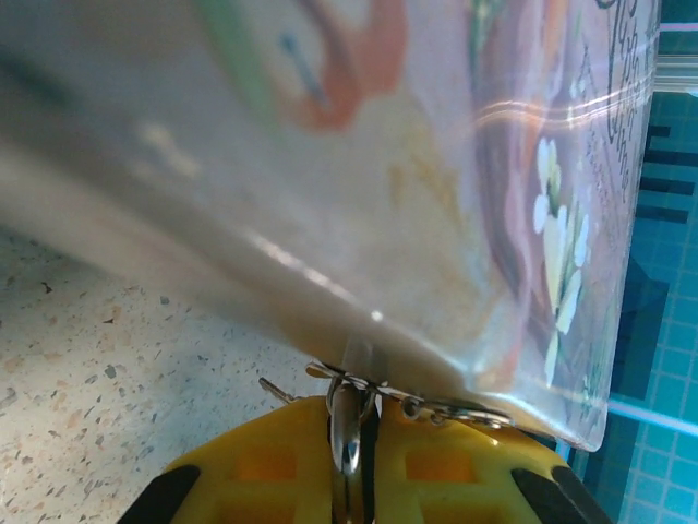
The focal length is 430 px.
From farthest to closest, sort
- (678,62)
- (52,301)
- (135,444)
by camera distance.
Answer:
(678,62) > (135,444) > (52,301)

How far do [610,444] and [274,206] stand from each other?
0.737 m

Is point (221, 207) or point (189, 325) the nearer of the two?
point (221, 207)

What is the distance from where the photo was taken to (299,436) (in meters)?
0.071

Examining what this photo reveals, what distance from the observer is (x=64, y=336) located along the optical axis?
0.363ft

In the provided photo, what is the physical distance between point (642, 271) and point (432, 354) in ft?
2.300

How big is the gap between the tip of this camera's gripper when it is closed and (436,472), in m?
0.028

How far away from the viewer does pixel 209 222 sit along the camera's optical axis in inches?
1.78

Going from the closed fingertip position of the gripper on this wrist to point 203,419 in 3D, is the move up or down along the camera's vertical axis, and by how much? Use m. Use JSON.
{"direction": "down", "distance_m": 0.030}

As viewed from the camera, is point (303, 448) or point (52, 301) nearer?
point (303, 448)

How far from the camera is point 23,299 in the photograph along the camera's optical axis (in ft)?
0.326

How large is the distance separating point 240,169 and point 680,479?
0.770 metres

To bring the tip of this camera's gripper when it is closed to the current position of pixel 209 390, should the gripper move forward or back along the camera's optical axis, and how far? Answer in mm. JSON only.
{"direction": "forward", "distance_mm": 78}

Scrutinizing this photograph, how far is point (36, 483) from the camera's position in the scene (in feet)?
0.367

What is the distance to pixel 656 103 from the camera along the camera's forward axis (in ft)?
2.108

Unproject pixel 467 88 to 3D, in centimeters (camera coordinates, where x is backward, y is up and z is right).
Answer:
(-6.3, 2.6, 1.8)

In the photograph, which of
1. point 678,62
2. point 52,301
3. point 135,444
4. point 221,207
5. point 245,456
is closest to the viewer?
point 221,207

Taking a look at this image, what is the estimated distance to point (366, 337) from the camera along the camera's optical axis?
2.39 inches

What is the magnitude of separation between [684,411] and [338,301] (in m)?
0.733

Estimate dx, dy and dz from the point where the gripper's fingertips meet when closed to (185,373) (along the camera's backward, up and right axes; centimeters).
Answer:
(-6.3, -0.7, -6.1)

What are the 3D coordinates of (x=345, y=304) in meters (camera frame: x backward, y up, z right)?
(-0.056, -0.006, 0.000)

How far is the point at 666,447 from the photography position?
1.921ft

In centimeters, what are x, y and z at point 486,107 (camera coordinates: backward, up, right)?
(-6.7, 2.4, 2.2)

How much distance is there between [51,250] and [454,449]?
10.2cm

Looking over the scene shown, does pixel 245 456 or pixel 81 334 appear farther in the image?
pixel 81 334

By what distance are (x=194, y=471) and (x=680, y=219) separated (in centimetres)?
75.5

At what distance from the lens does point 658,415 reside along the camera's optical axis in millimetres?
594
